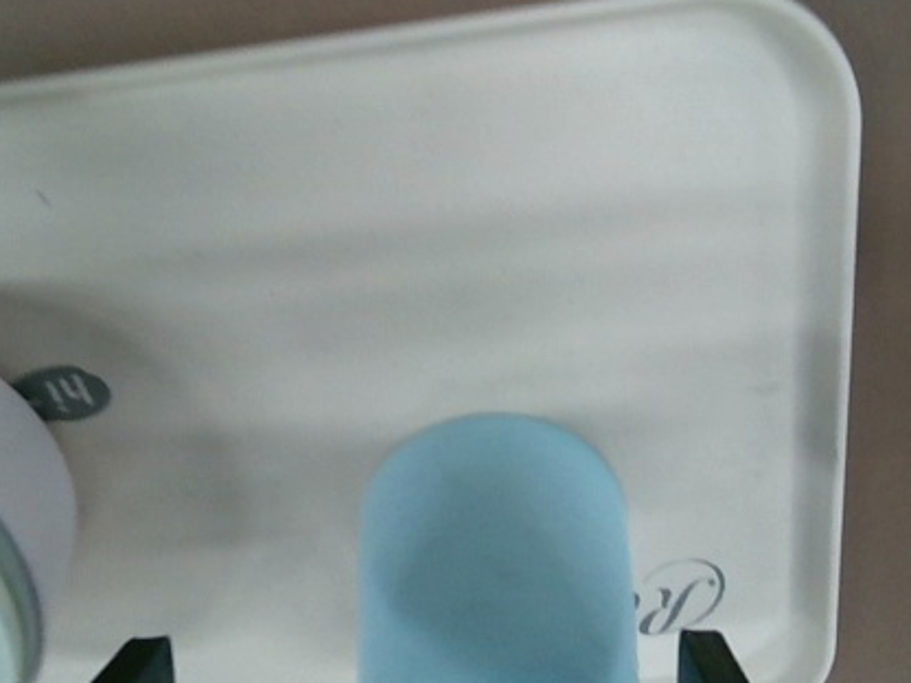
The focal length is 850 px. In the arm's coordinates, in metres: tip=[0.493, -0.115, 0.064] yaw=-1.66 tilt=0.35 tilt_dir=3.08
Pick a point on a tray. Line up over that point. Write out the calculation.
Tray: pixel (434, 213)
Spot straight below the gripper: (431, 650)
Offset right in the picture ≈ 0.000 m
Offset up in the picture ≈ 0.066 m
Picture right, in the arm's axes = (cos(yaw), sin(yaw)) = (cos(-1.66), sin(-1.66)) = (-0.089, -0.996)
Picture up, in the arm's axes = (-sin(yaw), cos(yaw)) = (0.996, -0.089)
Move = offset right × picture right + offset up × picture up = 0.000 × (-0.089, -0.996) + 0.066 × (0.996, -0.089) = (0.066, -0.006) m
Target = tip + move = (0.493, -0.115) + (0.066, -0.006) = (0.559, -0.121) m
Distance to move = √(0.066² + (-0.006)²) = 0.066 m
Lined up to begin with (within 0.02 m)? 0.066 ≥ 0.02, so no
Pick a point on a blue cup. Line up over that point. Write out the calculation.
Blue cup: pixel (500, 624)
Spot straight below the gripper: (431, 650)
Offset right in the picture ≈ 0.014 m
Offset up in the picture ≈ 0.004 m
Picture right, in the arm's axes = (cos(yaw), sin(yaw)) = (cos(-1.66), sin(-1.66)) = (-0.089, -0.996)
Picture up, in the arm's axes = (-sin(yaw), cos(yaw)) = (0.996, -0.089)
Move = offset right × picture right + offset up × picture up = 0.014 × (-0.089, -0.996) + 0.004 × (0.996, -0.089) = (0.003, -0.014) m
Target = tip + move = (0.493, -0.115) + (0.003, -0.014) = (0.496, -0.129) m
Distance to move = √(0.003² + (-0.014)²) = 0.014 m
Lined up to begin with (within 0.02 m)? 0.014 < 0.02, so yes
